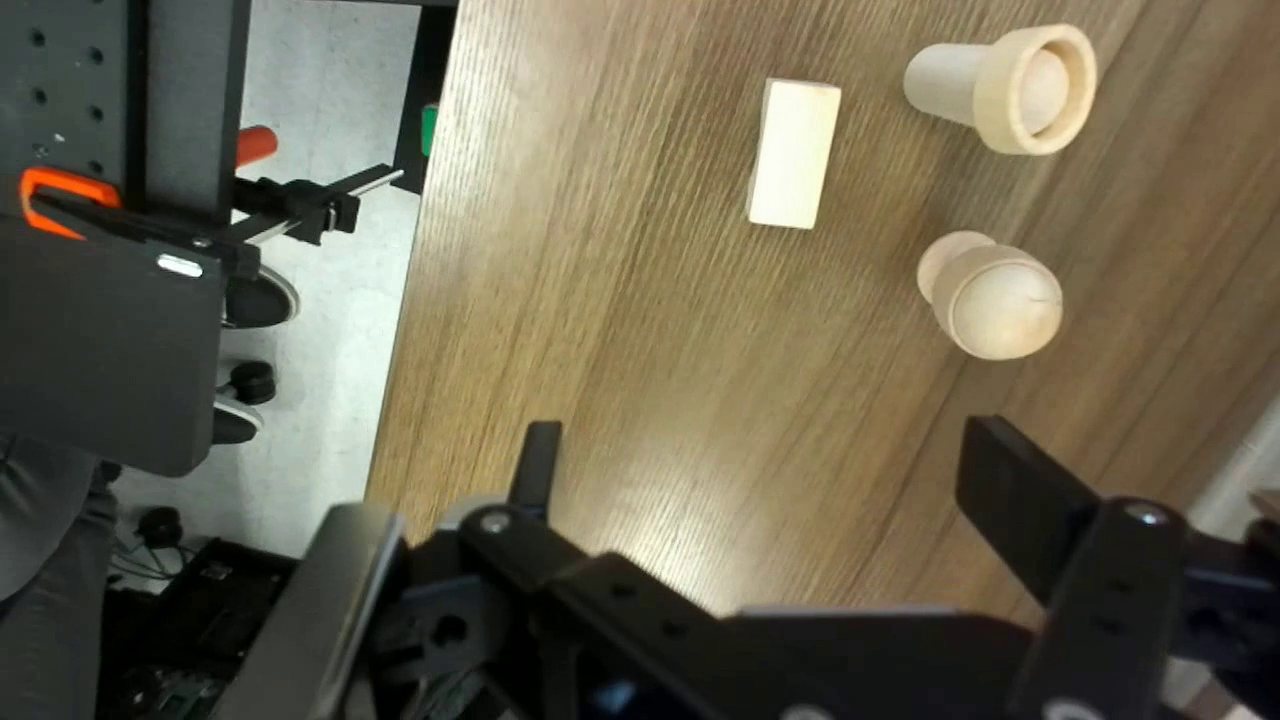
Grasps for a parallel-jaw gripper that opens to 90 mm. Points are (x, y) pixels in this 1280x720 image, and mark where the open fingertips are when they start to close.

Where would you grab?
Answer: [[929, 350], [1050, 238]]

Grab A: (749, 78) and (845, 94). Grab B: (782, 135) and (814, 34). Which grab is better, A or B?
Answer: A

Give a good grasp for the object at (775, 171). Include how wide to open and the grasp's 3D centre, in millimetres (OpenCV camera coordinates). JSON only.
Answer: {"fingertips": [[730, 145], [842, 155]], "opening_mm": 52, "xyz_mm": [67, -98, 339]}

